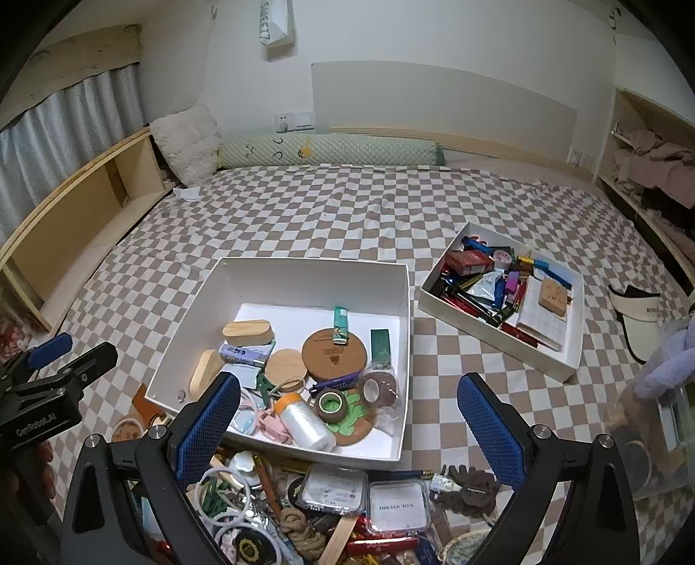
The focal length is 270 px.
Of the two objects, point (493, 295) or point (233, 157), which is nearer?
point (493, 295)

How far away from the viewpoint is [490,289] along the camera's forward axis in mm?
436

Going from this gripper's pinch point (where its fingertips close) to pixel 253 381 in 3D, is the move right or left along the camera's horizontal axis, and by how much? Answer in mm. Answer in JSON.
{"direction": "left", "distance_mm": 136}

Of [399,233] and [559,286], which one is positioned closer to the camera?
[559,286]

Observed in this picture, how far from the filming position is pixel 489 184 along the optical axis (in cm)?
73.4

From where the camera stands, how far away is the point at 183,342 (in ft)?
1.033

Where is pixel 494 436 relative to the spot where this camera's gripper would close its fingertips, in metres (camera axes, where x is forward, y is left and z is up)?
(-0.056, -0.048, -0.010)

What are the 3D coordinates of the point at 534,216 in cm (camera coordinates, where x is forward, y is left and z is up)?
(61.9, -53.1, 24.1)

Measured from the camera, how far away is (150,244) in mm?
593

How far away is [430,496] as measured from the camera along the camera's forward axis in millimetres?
239

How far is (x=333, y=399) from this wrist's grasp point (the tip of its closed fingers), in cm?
21.6

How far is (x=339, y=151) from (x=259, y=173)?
29.1 centimetres

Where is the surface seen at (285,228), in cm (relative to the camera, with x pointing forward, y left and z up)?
(61.1, 15.3, 16.9)

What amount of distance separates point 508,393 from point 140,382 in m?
0.604

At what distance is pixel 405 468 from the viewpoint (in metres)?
0.278

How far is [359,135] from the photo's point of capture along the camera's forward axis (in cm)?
85.1

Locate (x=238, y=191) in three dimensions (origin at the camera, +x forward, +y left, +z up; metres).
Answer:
(0.761, 0.356, 0.345)

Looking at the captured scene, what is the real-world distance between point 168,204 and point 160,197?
0.098 metres

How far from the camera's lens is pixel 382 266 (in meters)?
0.363

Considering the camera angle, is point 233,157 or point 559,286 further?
point 233,157

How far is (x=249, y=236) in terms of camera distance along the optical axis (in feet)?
1.966

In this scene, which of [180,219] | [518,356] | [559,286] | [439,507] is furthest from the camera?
[180,219]

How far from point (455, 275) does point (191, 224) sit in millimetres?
686

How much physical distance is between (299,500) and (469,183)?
88.2cm

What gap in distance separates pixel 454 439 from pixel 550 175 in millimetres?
1073

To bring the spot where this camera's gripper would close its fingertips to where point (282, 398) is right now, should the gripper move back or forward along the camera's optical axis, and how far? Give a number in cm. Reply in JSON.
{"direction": "forward", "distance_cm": 17.5}

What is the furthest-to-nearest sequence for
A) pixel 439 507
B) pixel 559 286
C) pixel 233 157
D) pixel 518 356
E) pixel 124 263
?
pixel 233 157 > pixel 124 263 > pixel 559 286 > pixel 518 356 > pixel 439 507
